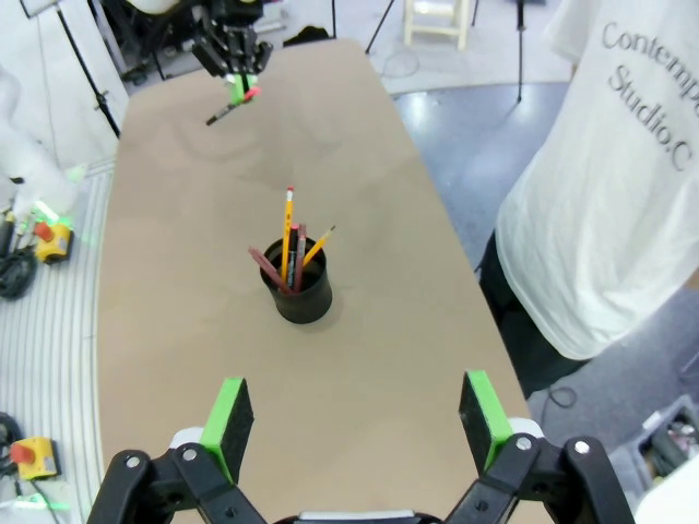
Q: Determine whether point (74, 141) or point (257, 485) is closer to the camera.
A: Point (257, 485)
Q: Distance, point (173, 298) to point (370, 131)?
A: 46.4 cm
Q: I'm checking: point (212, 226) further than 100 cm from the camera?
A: No
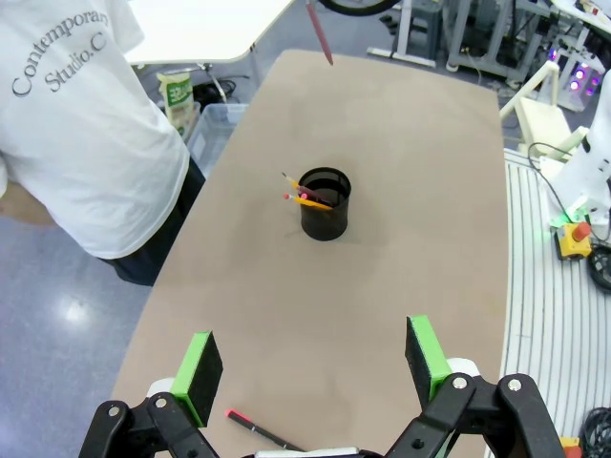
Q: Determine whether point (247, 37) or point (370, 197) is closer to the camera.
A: Point (370, 197)
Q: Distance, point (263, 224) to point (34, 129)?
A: 43.6 cm
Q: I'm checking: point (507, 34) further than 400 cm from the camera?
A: No
